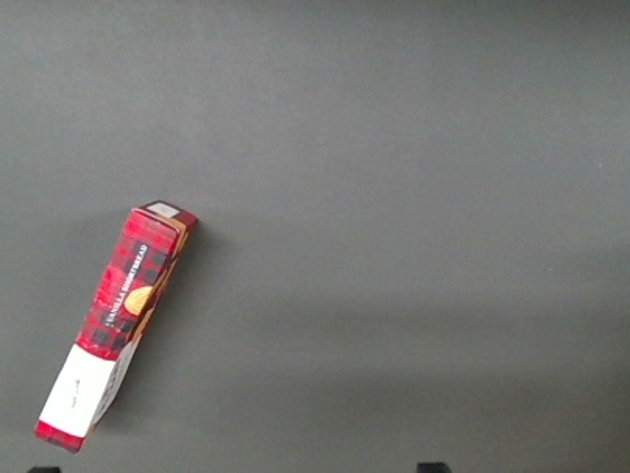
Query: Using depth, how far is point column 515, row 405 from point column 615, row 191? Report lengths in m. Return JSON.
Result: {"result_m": 0.222}
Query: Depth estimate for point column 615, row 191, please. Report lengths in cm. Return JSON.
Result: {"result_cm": 57.6}
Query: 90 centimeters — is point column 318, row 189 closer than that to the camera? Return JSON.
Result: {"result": true}
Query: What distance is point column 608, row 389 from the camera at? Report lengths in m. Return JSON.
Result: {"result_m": 0.599}
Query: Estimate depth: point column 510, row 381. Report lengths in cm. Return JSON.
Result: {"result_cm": 59.1}
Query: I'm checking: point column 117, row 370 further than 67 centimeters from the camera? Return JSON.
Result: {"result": false}
